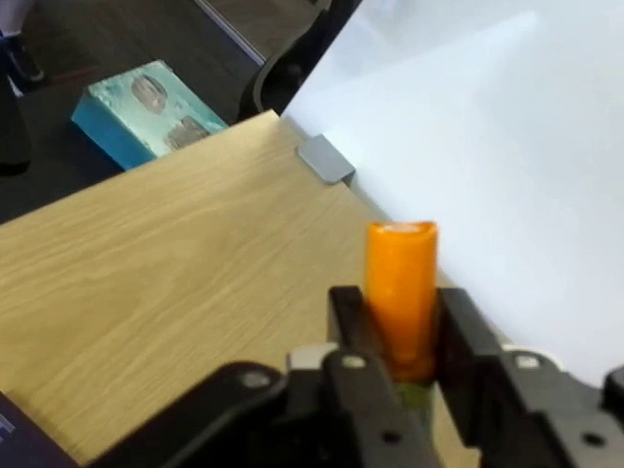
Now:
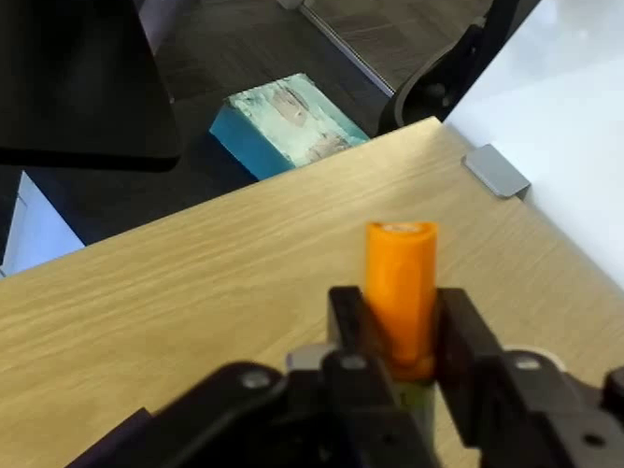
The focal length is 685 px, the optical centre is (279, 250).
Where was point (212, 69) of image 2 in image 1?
[84, 40]
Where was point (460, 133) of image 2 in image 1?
[296, 124]
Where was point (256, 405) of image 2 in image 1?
on the gripper
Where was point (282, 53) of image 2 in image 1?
[155, 25]
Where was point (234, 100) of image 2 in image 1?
[93, 90]
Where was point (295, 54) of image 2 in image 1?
[168, 25]
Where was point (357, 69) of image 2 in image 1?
[231, 39]
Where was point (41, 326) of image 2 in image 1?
out of view
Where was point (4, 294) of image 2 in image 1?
out of view
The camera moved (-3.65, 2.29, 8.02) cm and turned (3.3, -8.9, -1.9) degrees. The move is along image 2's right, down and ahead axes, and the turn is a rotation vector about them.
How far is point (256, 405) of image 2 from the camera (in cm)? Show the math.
Match in image 1: it moves with the camera, so can't triangulate
Depth by eye ≈ 11.2 cm
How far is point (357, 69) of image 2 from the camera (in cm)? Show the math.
Match in image 1: (231, 39)
Lens distortion: small
Without the rotation = (231, 39) rotated by (-3.3, 8.9, 1.9) degrees = (344, 81)
Shift in x = 344 - 357 = -13 px
Pixels from centre = 344 - 279 = 65 px
Depth = (focal length * move right - pixels from centre * move ahead) / shift = (685 * (-3.65) - 65 * 8.02) / (-13) = (-2500.25 - 521.3) / (-13) = -3021.55 / (-13) = 232.4 cm
